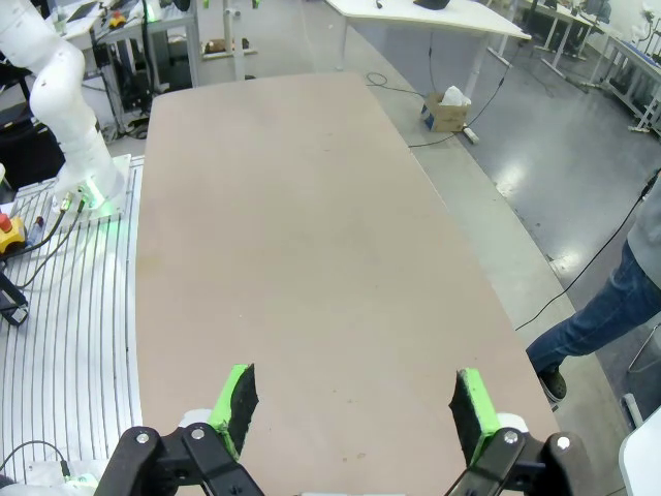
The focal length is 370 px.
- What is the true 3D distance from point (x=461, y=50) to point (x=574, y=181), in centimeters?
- My estimate is 210.6cm.
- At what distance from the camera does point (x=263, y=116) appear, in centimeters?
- About 86.7cm from the camera.
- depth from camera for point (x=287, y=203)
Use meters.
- Depth: 0.699m.
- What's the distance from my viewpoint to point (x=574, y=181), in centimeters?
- Roughly 237.5cm.
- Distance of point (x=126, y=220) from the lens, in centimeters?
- I'd estimate 83.4cm.
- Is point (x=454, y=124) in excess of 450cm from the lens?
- No
